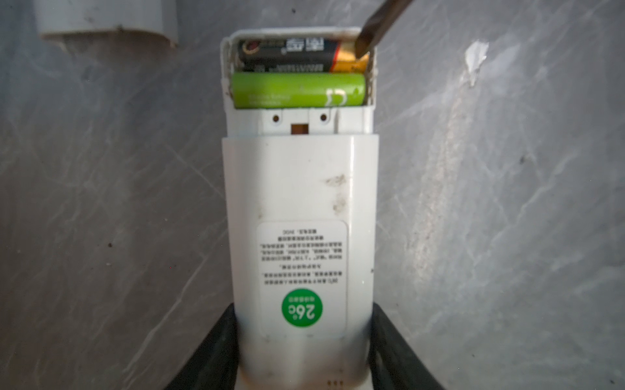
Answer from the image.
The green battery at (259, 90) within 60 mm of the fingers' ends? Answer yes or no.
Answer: no
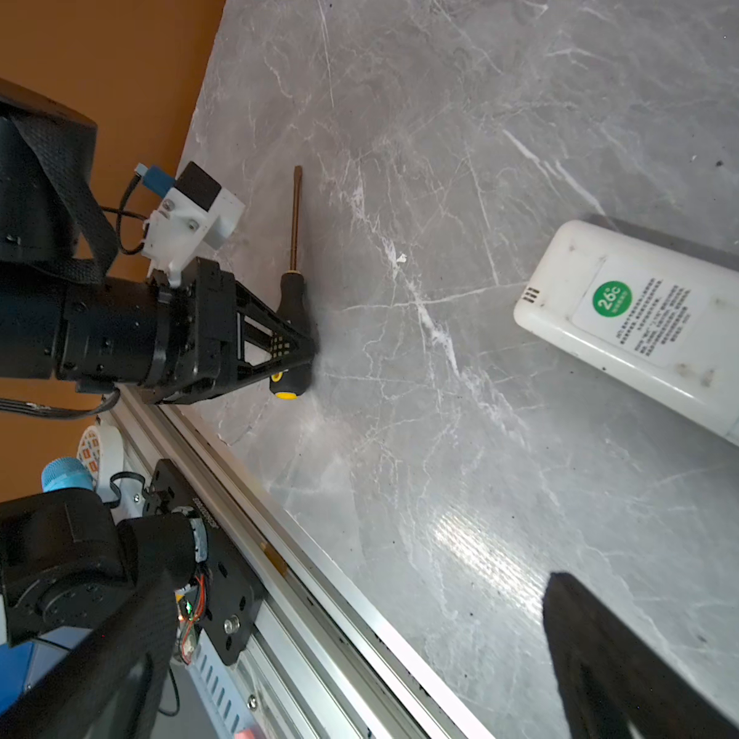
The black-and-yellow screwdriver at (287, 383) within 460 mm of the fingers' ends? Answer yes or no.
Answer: yes
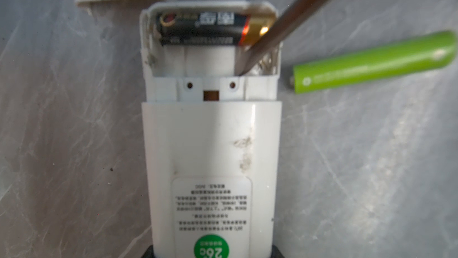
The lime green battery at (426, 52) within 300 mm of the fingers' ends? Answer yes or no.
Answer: yes
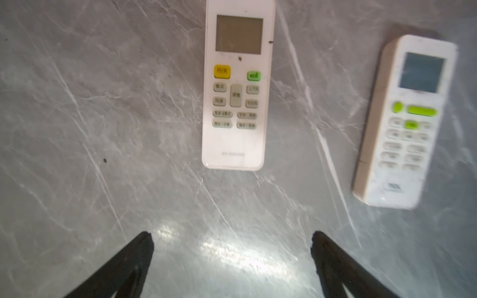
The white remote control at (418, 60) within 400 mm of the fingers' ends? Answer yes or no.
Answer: yes
